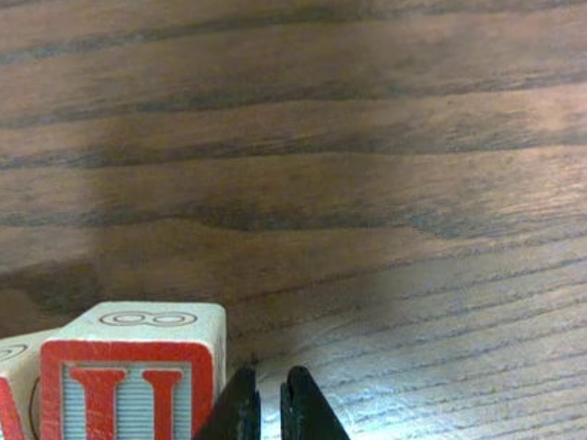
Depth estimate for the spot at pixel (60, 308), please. Roughly 104 millimeters.
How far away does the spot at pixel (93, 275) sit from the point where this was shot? Roughly 105 millimeters.
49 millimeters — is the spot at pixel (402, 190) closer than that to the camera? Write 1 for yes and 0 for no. 0
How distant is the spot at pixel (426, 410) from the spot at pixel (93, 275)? Roughly 86 millimeters.
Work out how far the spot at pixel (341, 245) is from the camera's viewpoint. Roughly 109 millimeters.
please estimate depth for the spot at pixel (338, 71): Roughly 107 millimeters.
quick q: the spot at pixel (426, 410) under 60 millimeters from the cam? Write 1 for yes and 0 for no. 0
